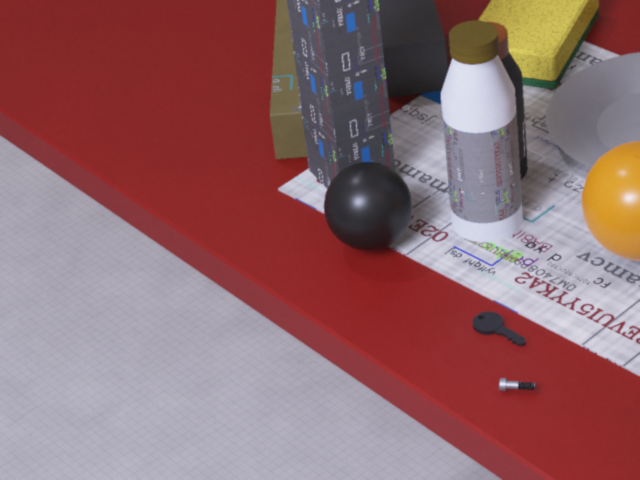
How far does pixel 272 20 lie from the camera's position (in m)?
1.682

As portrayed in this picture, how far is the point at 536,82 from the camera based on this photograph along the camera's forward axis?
156.7 centimetres

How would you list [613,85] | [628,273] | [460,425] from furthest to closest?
1. [613,85]
2. [628,273]
3. [460,425]

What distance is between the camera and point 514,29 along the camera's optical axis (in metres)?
1.579

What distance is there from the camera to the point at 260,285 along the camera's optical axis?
1.427 m

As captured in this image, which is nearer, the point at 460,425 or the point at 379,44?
the point at 460,425

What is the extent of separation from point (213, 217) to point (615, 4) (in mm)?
366

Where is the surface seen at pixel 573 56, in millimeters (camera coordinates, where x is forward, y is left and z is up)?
(1592, -180, 130)

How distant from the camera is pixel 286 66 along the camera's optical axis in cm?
155.7

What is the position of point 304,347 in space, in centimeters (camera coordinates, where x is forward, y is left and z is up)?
(251.7, 1.7, -12.1)

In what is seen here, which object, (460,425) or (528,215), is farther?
(528,215)

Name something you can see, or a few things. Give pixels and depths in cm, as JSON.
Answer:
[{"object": "ball", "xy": [368, 206], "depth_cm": 140.1}, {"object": "key", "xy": [495, 326], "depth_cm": 136.2}]

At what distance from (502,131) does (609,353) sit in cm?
15.6

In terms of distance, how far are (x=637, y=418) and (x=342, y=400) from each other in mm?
1163

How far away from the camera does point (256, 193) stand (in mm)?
1505

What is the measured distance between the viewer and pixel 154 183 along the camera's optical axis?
5.011 ft

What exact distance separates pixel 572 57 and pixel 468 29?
236 mm

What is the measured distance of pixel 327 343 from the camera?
1.390 meters
